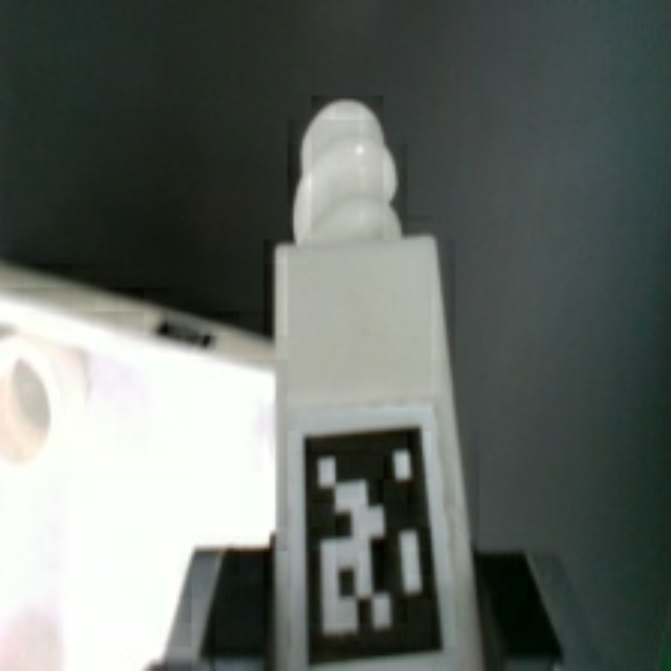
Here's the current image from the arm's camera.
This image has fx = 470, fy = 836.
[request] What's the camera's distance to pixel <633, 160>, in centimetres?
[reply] 22.1 centimetres
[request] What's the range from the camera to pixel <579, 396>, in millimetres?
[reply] 233 millimetres
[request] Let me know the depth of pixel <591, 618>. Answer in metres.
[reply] 0.250 metres
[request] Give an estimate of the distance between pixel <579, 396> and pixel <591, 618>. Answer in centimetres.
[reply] 7.1 centimetres
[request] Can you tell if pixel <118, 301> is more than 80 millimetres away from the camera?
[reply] yes
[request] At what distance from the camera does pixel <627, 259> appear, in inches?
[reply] 8.9 inches
